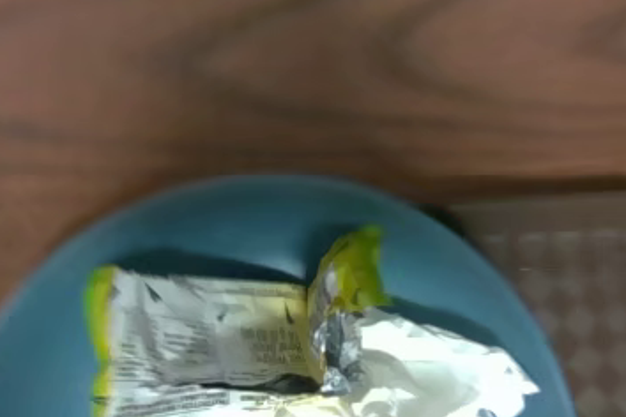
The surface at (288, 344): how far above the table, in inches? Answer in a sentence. It's 1.4 in up.
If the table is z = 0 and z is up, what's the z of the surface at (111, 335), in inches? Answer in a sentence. It's 1.9 in up.
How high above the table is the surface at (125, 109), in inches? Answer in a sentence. Its height is 0.0 in.
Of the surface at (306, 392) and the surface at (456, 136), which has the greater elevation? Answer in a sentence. The surface at (306, 392) is higher.
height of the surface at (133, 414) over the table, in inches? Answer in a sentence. Its height is 2.1 in.
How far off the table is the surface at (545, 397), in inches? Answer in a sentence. It's 1.8 in up.
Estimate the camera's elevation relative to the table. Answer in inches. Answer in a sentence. It's 9.2 in up.
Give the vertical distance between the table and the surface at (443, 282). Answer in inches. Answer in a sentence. It's 1.3 in up.
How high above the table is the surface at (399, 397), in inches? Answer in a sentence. Its height is 1.4 in.
